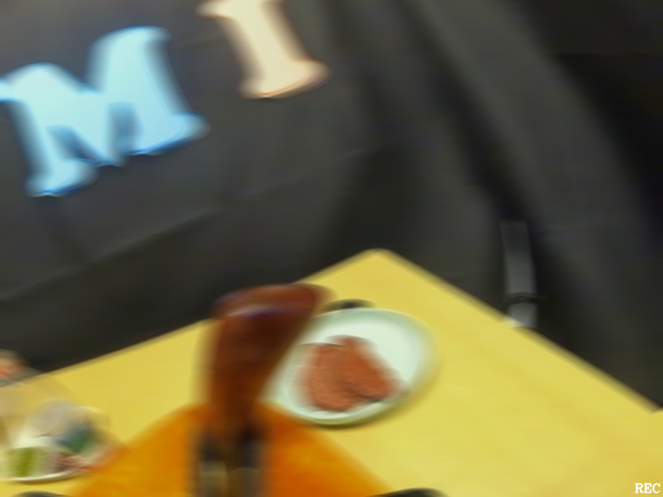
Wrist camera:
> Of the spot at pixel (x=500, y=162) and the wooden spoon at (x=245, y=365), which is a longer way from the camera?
The spot at pixel (x=500, y=162) is the farther one.
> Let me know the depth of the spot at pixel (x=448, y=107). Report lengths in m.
It's about 0.751 meters away.
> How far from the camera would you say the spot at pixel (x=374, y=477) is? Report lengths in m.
I'd estimate 0.317 meters.
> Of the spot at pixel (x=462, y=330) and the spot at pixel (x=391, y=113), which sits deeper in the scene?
It's the spot at pixel (x=391, y=113).
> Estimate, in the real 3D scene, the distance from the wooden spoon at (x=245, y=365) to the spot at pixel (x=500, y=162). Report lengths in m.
It's about 0.734 meters.
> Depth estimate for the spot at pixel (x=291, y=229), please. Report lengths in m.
Maybe 0.822 meters.
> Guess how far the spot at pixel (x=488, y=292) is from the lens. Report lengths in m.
0.854 meters, roughly.
